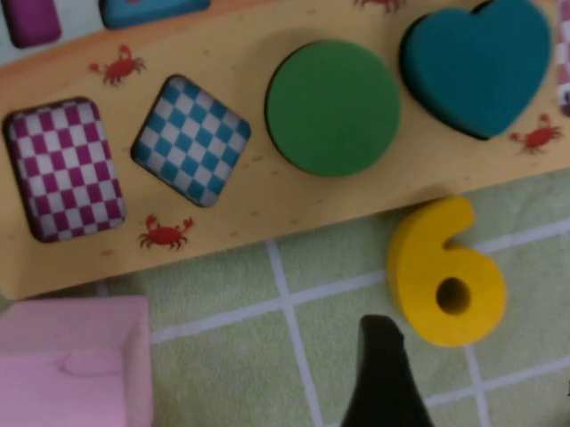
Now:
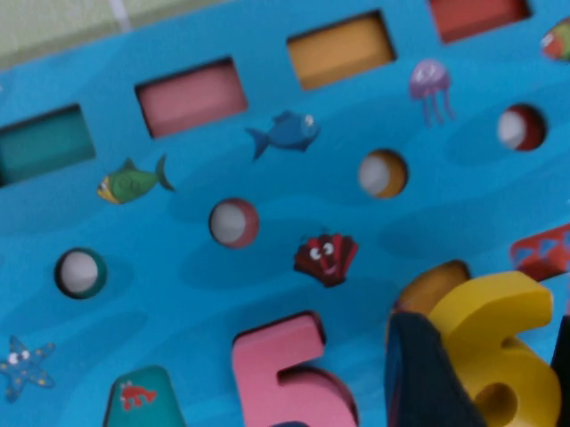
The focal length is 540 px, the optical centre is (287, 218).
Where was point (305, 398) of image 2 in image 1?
out of view
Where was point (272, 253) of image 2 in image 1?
out of view
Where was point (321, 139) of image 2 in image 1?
out of view
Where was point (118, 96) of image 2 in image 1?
out of view
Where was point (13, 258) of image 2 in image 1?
out of view
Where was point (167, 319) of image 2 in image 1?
out of view
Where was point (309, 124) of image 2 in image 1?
out of view
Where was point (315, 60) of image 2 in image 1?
out of view
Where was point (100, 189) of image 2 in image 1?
out of view
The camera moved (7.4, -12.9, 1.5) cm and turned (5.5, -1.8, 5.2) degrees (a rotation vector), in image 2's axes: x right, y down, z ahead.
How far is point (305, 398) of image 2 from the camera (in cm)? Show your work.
Same point in image 1: out of view, so can't triangulate
Depth: about 13.1 cm
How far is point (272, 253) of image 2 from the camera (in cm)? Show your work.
Same point in image 1: out of view, so can't triangulate
Depth: about 14.0 cm
